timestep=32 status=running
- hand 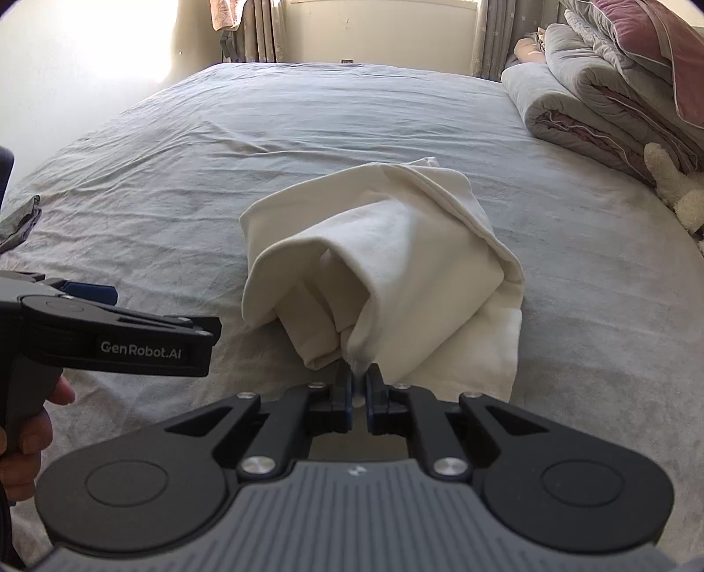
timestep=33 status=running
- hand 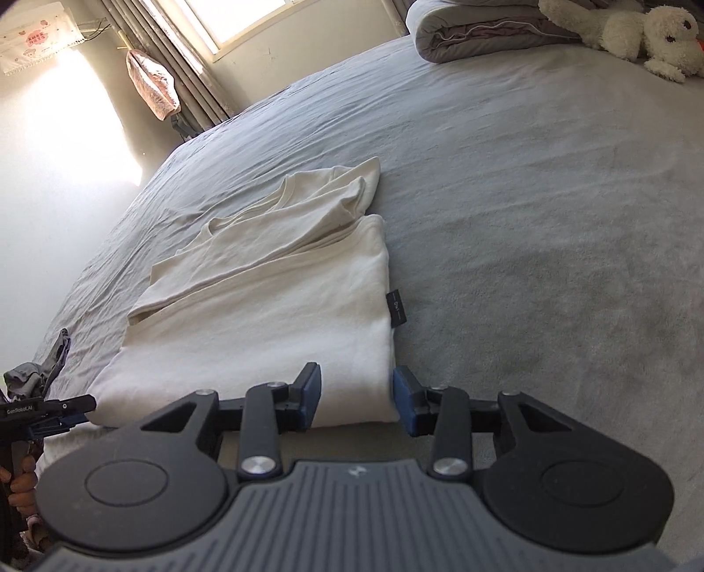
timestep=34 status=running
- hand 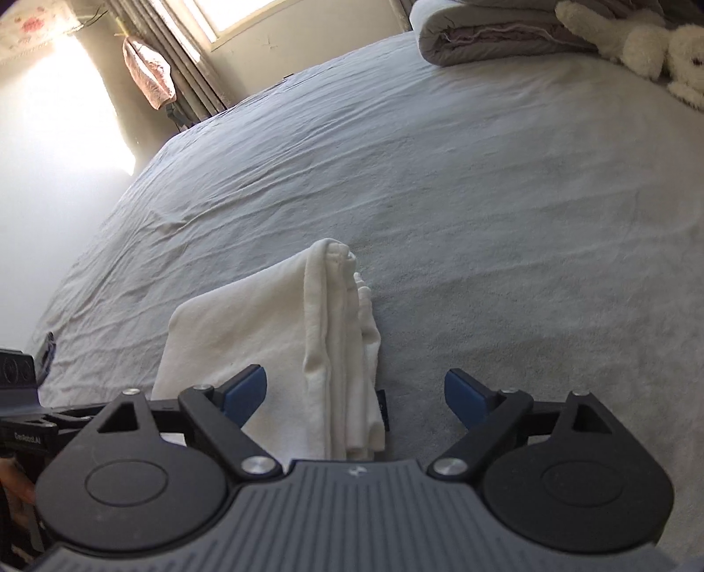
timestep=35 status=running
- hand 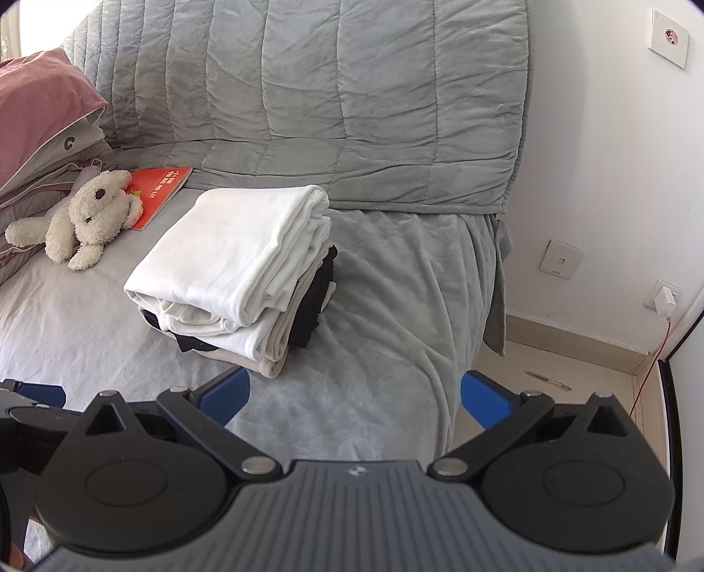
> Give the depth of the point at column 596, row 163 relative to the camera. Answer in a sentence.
I'd estimate 46.2 cm.
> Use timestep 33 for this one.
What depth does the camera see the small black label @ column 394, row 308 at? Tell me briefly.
Somewhere near 19.8 cm.
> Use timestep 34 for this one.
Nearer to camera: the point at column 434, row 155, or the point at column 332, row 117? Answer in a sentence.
Pretty sure it's the point at column 434, row 155.
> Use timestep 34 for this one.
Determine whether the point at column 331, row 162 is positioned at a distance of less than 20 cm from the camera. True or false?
false
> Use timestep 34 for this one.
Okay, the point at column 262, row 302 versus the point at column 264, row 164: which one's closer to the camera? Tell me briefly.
Looks like the point at column 262, row 302.
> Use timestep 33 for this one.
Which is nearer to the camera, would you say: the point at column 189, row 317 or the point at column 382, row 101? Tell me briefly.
The point at column 189, row 317.
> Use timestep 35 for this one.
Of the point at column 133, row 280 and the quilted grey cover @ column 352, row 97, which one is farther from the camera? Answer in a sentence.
The quilted grey cover @ column 352, row 97 is the more distant one.
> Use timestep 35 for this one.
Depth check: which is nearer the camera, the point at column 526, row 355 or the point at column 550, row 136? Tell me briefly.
The point at column 550, row 136.
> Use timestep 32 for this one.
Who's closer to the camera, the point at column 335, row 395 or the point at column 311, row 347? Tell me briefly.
Closer: the point at column 335, row 395
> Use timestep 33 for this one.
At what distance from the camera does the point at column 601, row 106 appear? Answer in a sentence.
It's about 24.8 cm away.
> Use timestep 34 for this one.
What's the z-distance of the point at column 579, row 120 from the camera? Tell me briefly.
Somewhere near 25.9 cm.
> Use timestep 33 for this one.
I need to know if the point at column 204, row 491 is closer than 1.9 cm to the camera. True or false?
false
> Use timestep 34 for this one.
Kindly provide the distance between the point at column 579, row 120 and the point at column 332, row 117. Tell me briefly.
Just about 41.9 cm.
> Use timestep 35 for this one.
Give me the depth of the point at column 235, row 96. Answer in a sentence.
Its depth is about 47.9 cm.
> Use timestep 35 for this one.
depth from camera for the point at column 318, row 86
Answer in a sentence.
I'd say 41.9 cm.
